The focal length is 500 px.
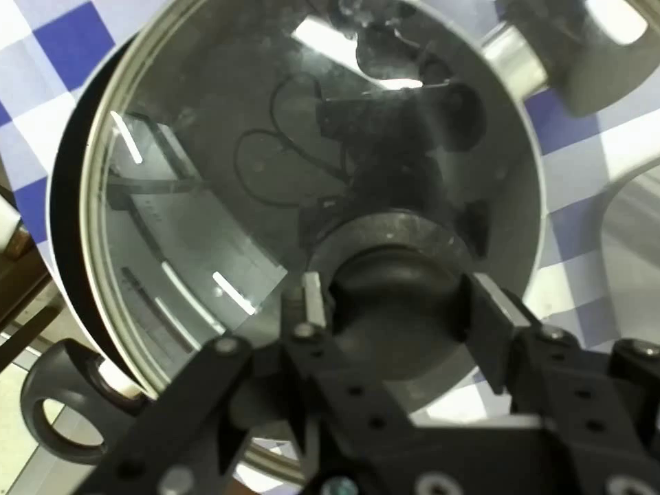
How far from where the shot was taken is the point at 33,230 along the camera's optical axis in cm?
36.1

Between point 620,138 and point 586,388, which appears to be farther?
point 620,138

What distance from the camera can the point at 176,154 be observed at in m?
0.212

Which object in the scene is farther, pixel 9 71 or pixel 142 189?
pixel 9 71

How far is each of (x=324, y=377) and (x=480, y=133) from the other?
0.470ft

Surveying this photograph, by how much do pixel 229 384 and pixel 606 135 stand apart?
0.298 metres

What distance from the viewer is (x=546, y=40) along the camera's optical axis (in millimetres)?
206

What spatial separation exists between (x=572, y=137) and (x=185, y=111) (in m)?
0.234

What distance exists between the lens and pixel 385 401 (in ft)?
0.311

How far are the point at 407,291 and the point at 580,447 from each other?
0.078 m

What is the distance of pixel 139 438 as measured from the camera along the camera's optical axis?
0.088 meters

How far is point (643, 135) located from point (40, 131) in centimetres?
38.4

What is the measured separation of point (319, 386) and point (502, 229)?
0.472 feet

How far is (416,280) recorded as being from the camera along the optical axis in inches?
6.19

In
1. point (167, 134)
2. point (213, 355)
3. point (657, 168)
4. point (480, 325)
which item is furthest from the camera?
point (657, 168)

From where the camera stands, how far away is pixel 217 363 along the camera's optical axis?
0.361 feet

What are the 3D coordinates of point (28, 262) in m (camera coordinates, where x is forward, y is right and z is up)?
(0.691, -0.427, -0.021)

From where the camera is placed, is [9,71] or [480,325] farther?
[9,71]

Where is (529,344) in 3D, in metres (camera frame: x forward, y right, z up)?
(0.126, 0.048, -0.024)

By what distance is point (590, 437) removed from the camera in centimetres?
8.7

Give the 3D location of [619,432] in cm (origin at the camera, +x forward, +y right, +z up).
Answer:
(9.0, 5.0, -3.2)

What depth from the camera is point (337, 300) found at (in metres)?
0.162

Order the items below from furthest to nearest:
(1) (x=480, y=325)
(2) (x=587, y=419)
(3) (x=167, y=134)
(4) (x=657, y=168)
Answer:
(4) (x=657, y=168) > (3) (x=167, y=134) > (1) (x=480, y=325) > (2) (x=587, y=419)
